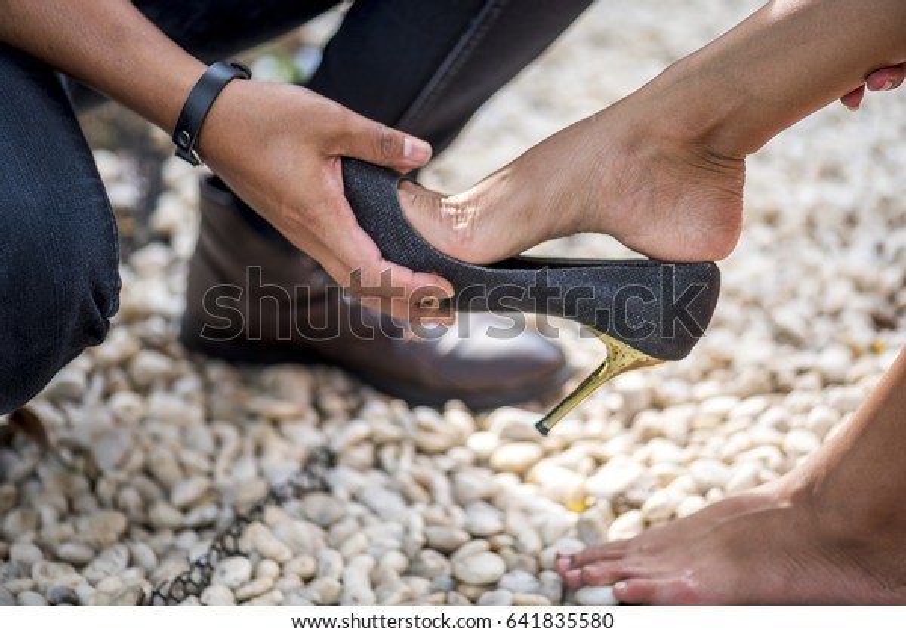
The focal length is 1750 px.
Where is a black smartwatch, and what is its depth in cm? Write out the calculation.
Location: (203, 104)
Edges: (177, 156), (228, 62)
Span in the image = √((228 - 177)² + (156 - 62)²) = 107 px
Physical span ≈ 6.2 cm
Depth = focal length · physical span / span in the image = 1750 · 6.2 / 107 = 101.4 cm
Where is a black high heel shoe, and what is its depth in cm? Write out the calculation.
Location: (554, 289)
Edges: (346, 195), (699, 337)
Span in the image = √((699 - 346)² + (337 - 195)²) = 380 px
Physical span ≈ 22.8 cm
Depth = focal length · physical span / span in the image = 1750 · 22.8 / 380 = 105.0 cm
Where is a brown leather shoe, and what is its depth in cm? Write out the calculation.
Location: (340, 330)
Edges: (189, 266), (551, 390)
Span in the image = √((551 - 189)² + (390 - 266)²) = 383 px
Physical span ≈ 27.2 cm
Depth = focal length · physical span / span in the image = 1750 · 27.2 / 383 = 124.3 cm
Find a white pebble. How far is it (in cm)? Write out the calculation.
Location: (479, 568)
Edges: (453, 570), (505, 567)
Span in the image = √((505 - 453)² + (570 - 567)²) = 52 px
Physical span ≈ 3.2 cm
Depth = focal length · physical span / span in the image = 1750 · 3.2 / 52 = 107.7 cm
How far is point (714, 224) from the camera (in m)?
1.024
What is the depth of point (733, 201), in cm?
102.6
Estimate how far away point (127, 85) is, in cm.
102.3
